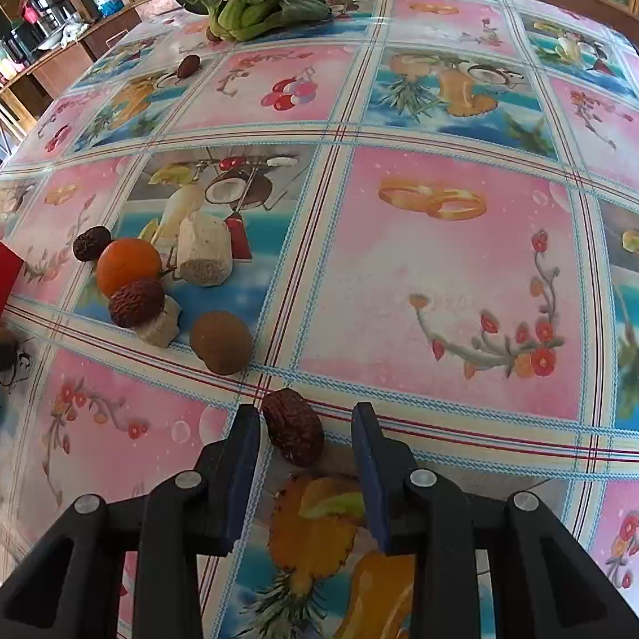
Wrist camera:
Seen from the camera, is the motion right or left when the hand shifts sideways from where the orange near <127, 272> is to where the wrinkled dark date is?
right

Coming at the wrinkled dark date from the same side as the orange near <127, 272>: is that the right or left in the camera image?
left

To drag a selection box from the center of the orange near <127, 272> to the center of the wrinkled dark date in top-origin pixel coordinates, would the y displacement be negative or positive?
positive

